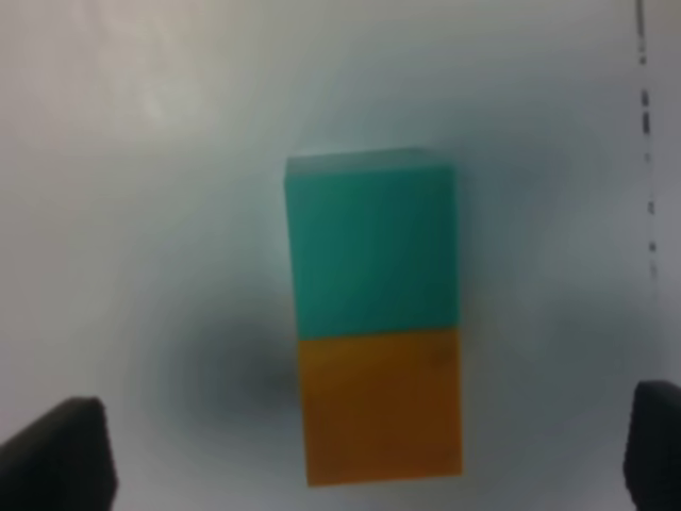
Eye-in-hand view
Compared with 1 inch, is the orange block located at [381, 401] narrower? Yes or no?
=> No.
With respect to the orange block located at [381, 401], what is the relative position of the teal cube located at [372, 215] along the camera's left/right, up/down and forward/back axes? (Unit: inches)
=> Left 0.1 inches, up 1.9 inches, back 0.5 inches.
